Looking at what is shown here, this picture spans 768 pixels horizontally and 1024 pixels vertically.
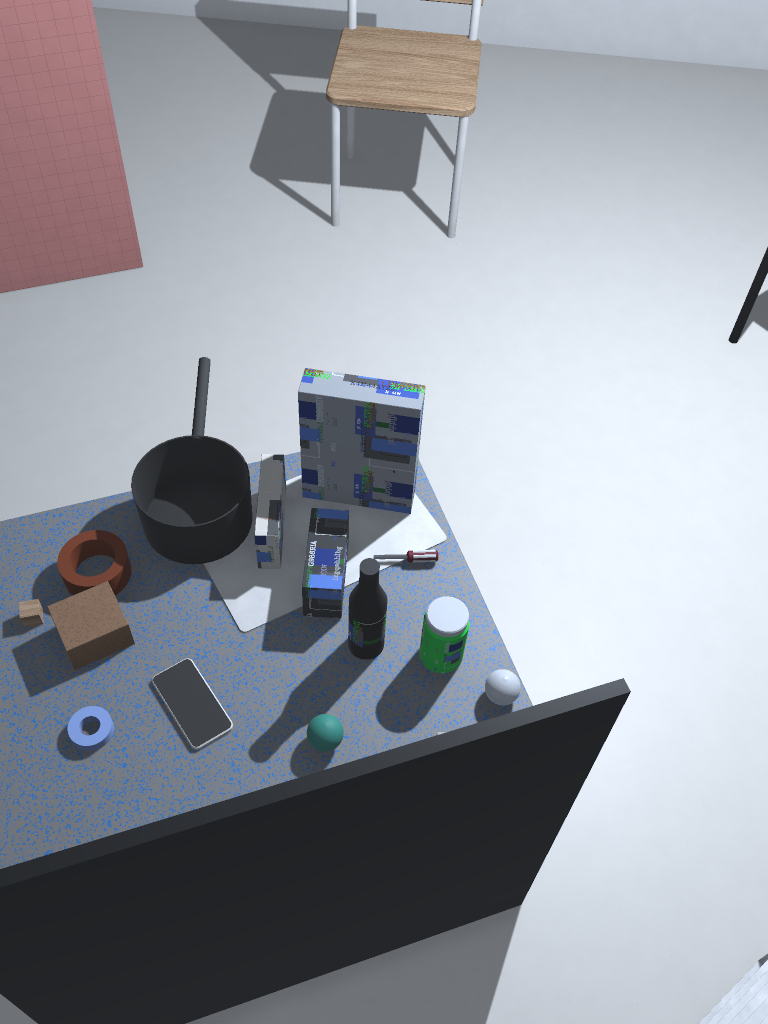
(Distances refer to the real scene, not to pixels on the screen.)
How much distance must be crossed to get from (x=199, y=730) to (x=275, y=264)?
1953mm

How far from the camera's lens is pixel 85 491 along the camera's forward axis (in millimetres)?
2596

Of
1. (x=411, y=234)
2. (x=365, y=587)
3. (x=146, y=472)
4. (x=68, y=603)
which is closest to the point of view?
(x=365, y=587)

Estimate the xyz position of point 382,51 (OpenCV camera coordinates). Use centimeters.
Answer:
(-0.5, -140.7, 306.8)

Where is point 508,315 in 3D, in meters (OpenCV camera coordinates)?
(0.379, -0.598, 3.056)

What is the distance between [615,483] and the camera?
2677 mm

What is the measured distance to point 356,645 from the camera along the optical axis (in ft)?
5.32

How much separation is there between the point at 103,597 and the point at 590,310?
6.460 ft

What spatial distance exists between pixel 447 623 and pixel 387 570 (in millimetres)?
242

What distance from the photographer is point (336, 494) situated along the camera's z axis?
5.963 ft

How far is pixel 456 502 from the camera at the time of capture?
261.9 centimetres

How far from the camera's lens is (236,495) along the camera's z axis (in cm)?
183.4

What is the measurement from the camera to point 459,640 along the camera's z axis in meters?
1.56

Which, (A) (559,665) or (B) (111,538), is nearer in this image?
(B) (111,538)

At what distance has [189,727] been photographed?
1558 mm

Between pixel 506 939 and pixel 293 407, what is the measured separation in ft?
4.87

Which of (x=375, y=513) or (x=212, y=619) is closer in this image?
(x=212, y=619)
